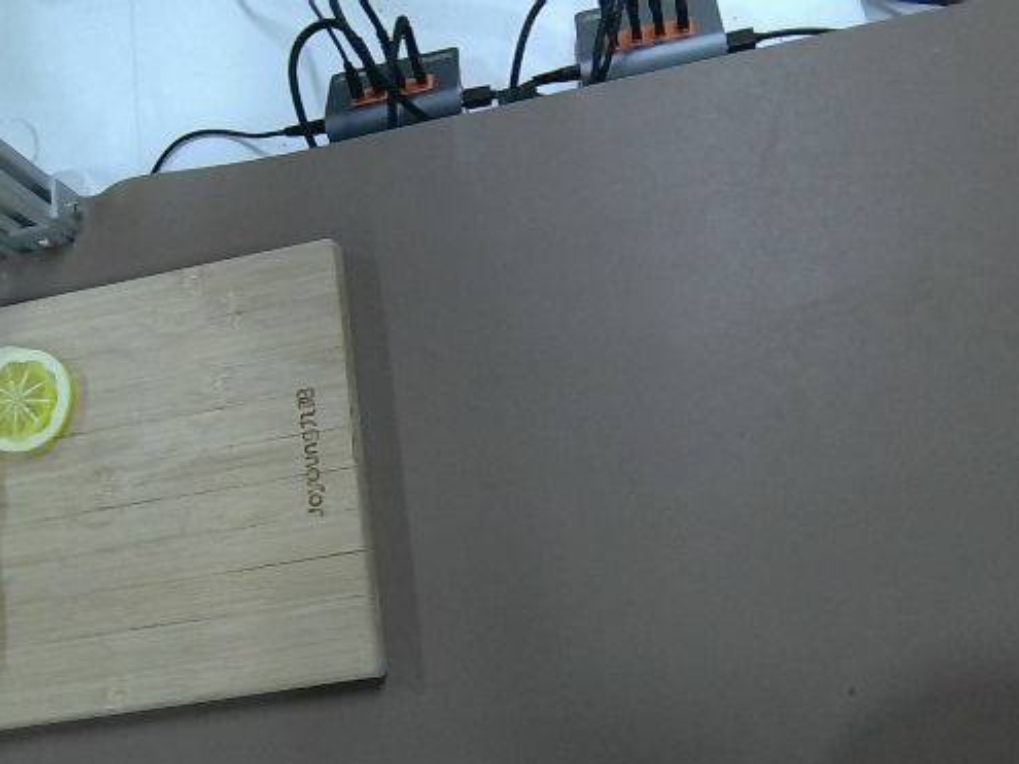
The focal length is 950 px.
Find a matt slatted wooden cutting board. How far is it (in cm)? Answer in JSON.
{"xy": [182, 550], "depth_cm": 50.6}
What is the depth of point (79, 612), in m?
0.51
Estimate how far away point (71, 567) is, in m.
0.52
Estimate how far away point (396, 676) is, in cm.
49.2
